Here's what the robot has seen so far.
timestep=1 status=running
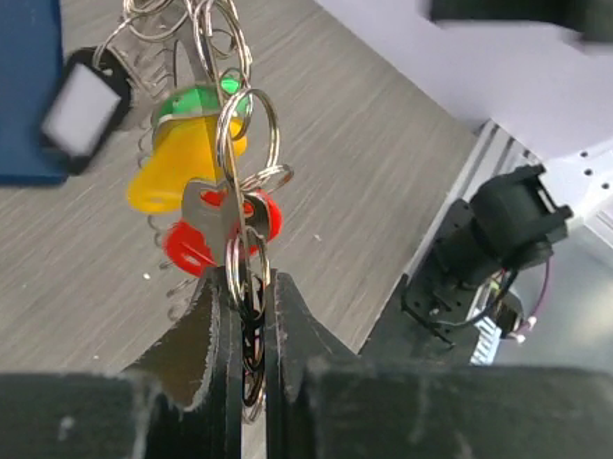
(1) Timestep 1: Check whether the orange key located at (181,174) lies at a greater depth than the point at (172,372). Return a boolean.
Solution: True
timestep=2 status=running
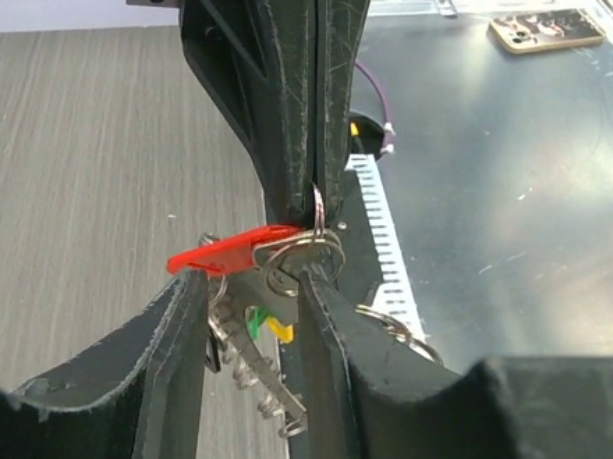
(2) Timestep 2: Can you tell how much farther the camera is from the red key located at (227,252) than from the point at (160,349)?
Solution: 2.6 inches.
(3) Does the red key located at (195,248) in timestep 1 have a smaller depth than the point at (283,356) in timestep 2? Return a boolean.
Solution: True
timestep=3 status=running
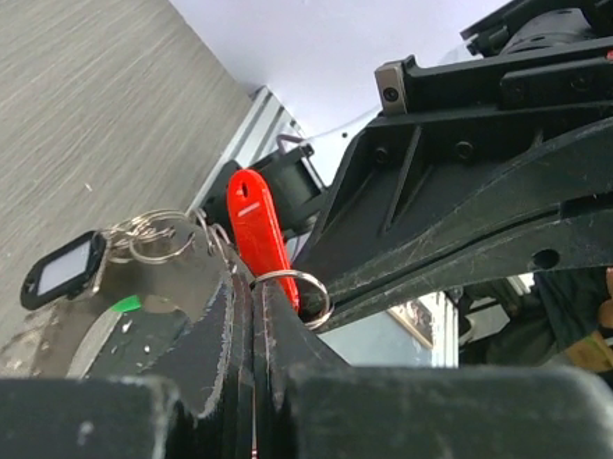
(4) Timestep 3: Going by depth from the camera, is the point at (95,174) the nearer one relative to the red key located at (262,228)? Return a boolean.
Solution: False
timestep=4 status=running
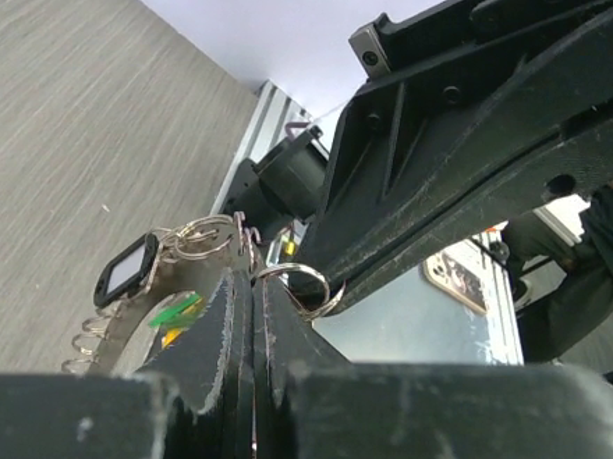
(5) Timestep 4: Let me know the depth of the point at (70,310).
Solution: 16.7 inches.
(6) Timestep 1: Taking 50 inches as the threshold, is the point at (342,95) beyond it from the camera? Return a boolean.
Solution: False
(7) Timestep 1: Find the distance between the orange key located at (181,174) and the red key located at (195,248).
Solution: 0.8 inches.
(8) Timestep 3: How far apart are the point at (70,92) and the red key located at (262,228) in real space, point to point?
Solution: 17.9 inches.
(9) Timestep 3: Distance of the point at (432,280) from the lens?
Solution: 6.6 inches.
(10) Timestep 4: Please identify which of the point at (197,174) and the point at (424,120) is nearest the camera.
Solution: The point at (424,120).
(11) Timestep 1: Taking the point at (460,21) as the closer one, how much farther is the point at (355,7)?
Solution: 25.1 inches.
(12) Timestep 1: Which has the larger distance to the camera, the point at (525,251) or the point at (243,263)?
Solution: The point at (525,251).
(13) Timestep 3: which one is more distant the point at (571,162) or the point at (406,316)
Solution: The point at (406,316).
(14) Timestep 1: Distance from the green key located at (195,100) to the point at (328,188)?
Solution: 18.2 inches.
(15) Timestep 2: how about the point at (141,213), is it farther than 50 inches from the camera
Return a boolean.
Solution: False
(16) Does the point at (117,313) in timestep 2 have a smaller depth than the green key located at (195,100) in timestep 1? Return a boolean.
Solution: False
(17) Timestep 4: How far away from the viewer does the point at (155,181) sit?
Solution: 22.2 inches.
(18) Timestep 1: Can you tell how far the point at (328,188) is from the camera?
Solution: 23.8 inches.
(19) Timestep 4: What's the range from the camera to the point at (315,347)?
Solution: 3.6 inches.
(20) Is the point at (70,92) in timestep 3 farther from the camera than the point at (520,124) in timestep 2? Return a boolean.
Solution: False
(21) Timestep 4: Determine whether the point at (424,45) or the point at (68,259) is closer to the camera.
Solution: The point at (424,45).
